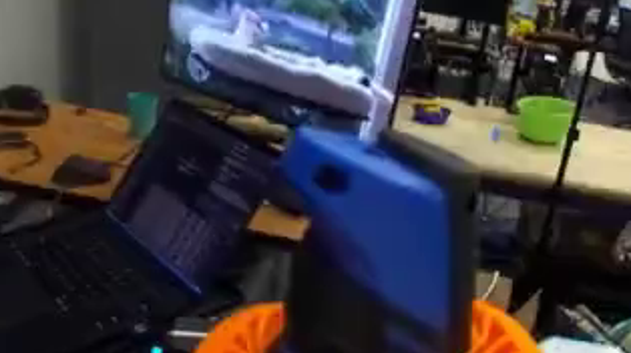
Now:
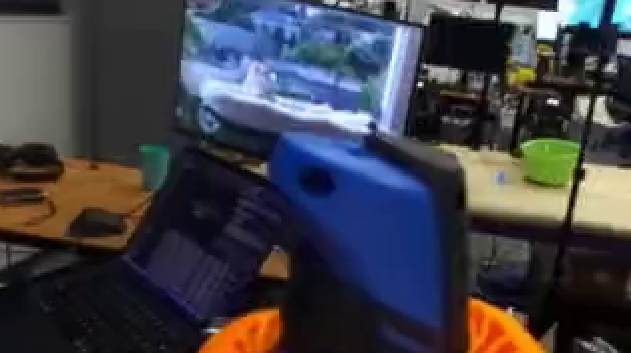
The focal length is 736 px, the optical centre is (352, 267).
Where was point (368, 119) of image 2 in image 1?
[361, 75]
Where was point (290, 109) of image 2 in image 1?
[282, 60]
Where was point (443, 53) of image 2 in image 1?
[441, 2]
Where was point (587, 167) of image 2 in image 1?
[582, 126]
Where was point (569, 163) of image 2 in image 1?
[564, 123]
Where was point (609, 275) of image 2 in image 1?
[598, 237]
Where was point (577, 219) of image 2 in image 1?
[568, 180]
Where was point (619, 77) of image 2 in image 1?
[621, 31]
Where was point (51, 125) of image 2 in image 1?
[36, 65]
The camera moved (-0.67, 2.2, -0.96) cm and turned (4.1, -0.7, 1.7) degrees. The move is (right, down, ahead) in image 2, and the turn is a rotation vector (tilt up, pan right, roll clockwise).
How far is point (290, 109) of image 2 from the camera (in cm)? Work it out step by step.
Same point in image 1: (282, 60)
Lens distortion: small
Without the rotation = (282, 60) rotated by (-4.1, 0.7, -1.7) degrees = (287, 118)
Disparity in y = 118 - 109 = 9 px, too small to triangulate
Depth by eye ≈ 164.2 cm
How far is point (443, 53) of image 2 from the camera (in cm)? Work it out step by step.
Same point in image 1: (441, 2)
Lens distortion: small
Without the rotation = (441, 2) rotated by (-4.1, 0.7, -1.7) degrees = (441, 57)
Disparity in y = 57 - 53 = 4 px, too small to triangulate
Depth by eye ≈ 579.8 cm
